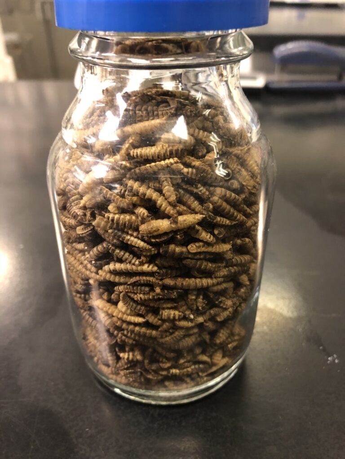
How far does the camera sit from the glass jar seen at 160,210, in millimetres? It's 209 mm away.
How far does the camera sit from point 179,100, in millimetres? It's 221 mm away.
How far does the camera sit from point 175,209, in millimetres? It's 209 mm away.
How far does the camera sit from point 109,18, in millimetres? It's 189 mm away.
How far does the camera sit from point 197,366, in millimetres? It's 240 mm away.
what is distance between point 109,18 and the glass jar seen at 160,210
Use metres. Somewhere around 0.065 m.
